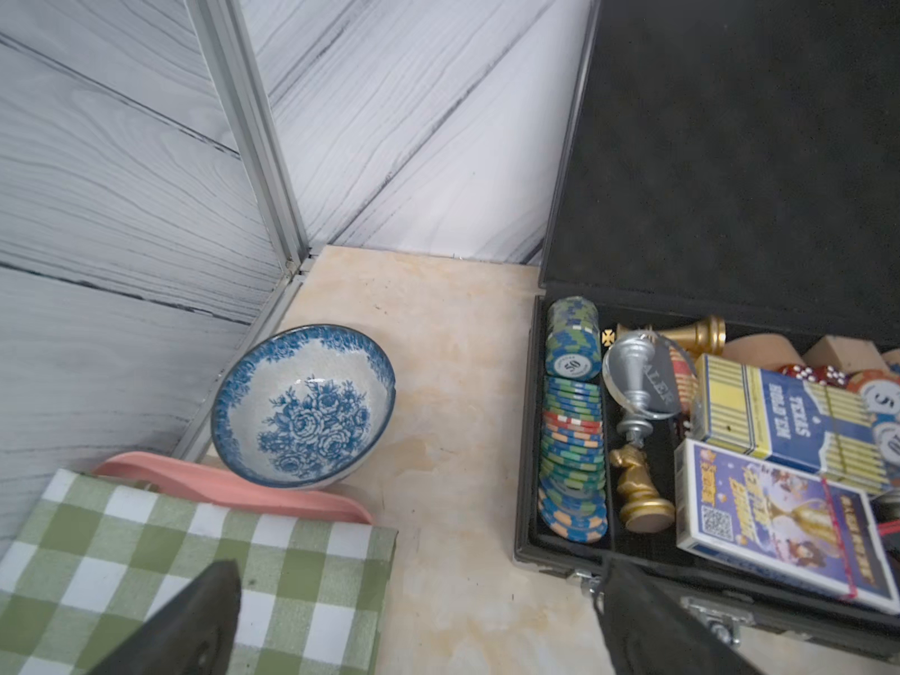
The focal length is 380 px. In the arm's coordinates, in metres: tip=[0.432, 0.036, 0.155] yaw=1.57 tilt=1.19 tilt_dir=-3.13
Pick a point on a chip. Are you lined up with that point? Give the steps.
Chip: pixel (573, 367)
Where the gripper would land, going straight down: (409, 634)
Error right in the image ≈ 0.124 m
Error up in the image ≈ 0.146 m
Image right, in the arm's axes = (cos(yaw), sin(yaw)) = (cos(1.57), sin(1.57)) = (0.001, 1.000)
Image up, in the arm's axes = (-sin(yaw), cos(yaw)) = (-1.000, 0.001)
Move = error right × image right + error up × image up = 0.124 × (0.001, 1.000) + 0.146 × (-1.000, 0.001) = (-0.146, 0.124) m
Target = tip + move = (0.432, 0.036) + (-0.146, 0.124) = (0.286, 0.160) m
Distance to move = √((-0.146)² + 0.124²) = 0.192 m
Lined up (within 0.02 m)? 0.192 ≥ 0.02, so no
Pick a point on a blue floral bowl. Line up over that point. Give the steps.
Blue floral bowl: pixel (303, 409)
Where the gripper would land, going straight down: (409, 634)
Error right in the image ≈ -0.079 m
Error up in the image ≈ 0.133 m
Image right, in the arm's axes = (cos(yaw), sin(yaw)) = (cos(1.57), sin(1.57)) = (0.001, 1.000)
Image up, in the arm's axes = (-sin(yaw), cos(yaw)) = (-1.000, 0.001)
Move = error right × image right + error up × image up = -0.079 × (0.001, 1.000) + 0.133 × (-1.000, 0.001) = (-0.133, -0.079) m
Target = tip + move = (0.432, 0.036) + (-0.133, -0.079) = (0.299, -0.043) m
Distance to move = √((-0.133)² + (-0.079)²) = 0.155 m
Lined up to begin with (within 0.02 m)? 0.155 ≥ 0.02, so no
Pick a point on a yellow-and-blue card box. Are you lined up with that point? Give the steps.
Yellow-and-blue card box: pixel (784, 417)
Where the gripper would land, going straight down: (409, 634)
Error right in the image ≈ 0.229 m
Error up in the image ≈ 0.094 m
Image right, in the arm's axes = (cos(yaw), sin(yaw)) = (cos(1.57), sin(1.57)) = (0.001, 1.000)
Image up, in the arm's axes = (-sin(yaw), cos(yaw)) = (-1.000, 0.001)
Move = error right × image right + error up × image up = 0.229 × (0.001, 1.000) + 0.094 × (-1.000, 0.001) = (-0.094, 0.229) m
Target = tip + move = (0.432, 0.036) + (-0.094, 0.229) = (0.338, 0.265) m
Distance to move = √((-0.094)² + 0.229²) = 0.248 m
Lined up (within 0.02 m)? 0.248 ≥ 0.02, so no
